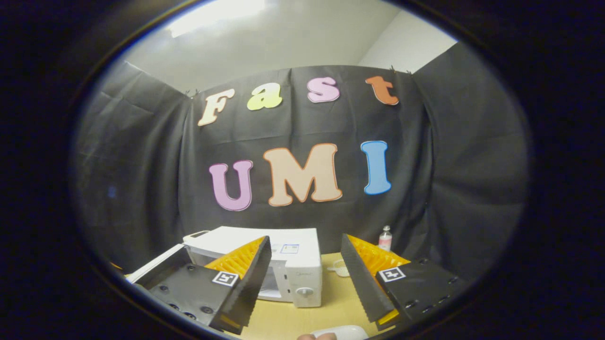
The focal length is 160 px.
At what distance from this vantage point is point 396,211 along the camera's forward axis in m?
0.677

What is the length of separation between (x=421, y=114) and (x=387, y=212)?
2.380 ft

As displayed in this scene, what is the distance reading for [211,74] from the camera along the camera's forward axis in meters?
1.377

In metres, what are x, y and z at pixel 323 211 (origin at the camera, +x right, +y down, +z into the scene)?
(0.099, 0.213, 0.714)

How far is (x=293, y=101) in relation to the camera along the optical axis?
79.6 centimetres

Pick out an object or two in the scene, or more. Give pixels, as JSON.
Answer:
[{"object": "ceiling light", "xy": [217, 14]}]

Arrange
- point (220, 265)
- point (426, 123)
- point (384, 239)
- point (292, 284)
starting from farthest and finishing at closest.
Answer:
point (426, 123) → point (384, 239) → point (292, 284) → point (220, 265)

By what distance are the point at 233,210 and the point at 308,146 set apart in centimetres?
55.0

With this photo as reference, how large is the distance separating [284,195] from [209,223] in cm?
49.4

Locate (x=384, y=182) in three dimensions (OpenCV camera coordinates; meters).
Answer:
(0.415, 0.051, 0.700)

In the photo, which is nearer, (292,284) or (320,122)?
(292,284)

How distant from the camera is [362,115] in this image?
74.1 centimetres

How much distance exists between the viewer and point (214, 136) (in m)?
0.794

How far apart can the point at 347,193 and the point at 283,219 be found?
349mm

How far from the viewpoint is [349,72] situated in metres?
0.799

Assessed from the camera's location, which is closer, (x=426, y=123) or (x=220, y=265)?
(x=220, y=265)

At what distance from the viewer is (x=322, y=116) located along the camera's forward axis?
770 millimetres

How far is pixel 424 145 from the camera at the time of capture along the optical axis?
675mm
